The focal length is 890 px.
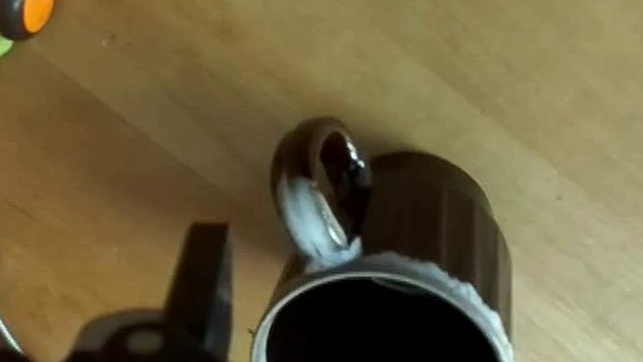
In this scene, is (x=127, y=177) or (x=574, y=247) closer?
(x=574, y=247)

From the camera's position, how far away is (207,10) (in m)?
0.308

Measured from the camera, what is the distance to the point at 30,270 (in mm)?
376

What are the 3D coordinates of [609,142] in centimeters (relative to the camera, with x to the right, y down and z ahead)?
(9.6, -1.3, 29.9)

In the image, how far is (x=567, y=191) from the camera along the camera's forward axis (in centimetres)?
31.1

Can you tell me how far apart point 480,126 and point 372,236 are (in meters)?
0.076

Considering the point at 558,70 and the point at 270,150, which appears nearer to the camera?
the point at 558,70

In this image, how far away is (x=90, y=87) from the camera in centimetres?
33.1

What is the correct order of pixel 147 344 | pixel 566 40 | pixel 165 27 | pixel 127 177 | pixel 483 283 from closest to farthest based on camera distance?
1. pixel 147 344
2. pixel 483 283
3. pixel 566 40
4. pixel 165 27
5. pixel 127 177

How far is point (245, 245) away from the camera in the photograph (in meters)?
0.348

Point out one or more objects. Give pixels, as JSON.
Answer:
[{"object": "cup", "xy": [413, 304]}]

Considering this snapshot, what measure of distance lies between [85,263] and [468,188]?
165 millimetres

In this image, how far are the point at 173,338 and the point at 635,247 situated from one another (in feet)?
0.778

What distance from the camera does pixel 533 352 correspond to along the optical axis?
0.343 meters

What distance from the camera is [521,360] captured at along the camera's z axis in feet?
1.134

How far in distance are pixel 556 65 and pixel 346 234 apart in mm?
98

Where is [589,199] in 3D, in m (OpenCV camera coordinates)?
(0.092, 0.006, 0.310)

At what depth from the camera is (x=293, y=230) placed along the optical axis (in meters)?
0.243
